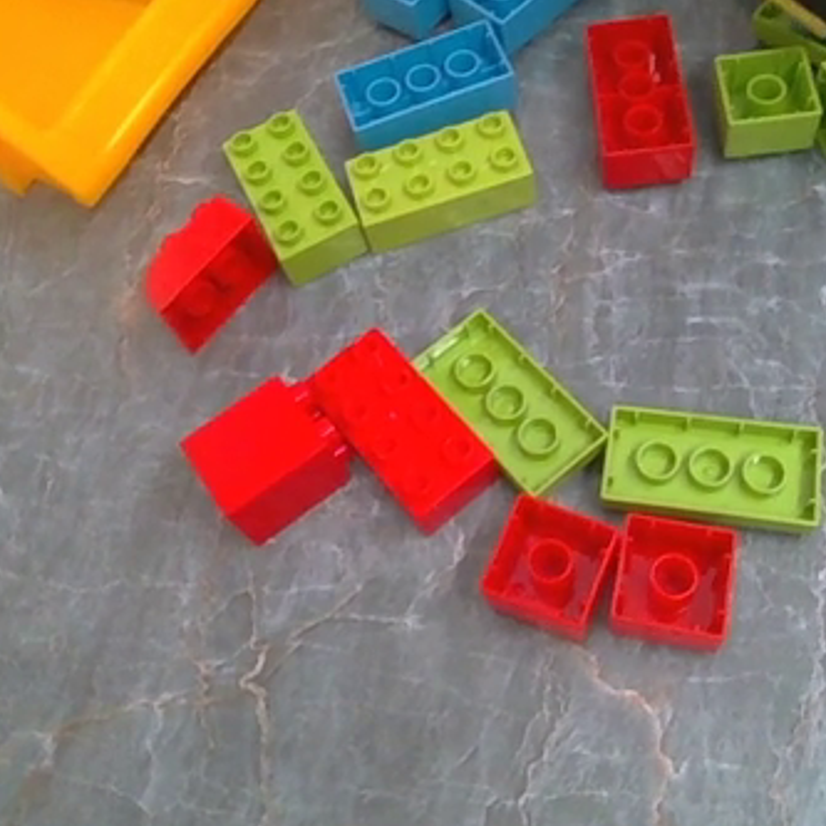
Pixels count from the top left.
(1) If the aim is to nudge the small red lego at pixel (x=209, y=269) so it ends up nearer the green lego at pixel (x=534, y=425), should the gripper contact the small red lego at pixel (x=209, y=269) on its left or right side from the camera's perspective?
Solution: left
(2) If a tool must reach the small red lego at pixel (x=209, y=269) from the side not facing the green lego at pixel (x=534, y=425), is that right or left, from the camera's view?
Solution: left
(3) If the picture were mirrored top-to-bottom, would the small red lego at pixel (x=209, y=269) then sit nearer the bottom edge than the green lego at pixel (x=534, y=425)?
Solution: yes
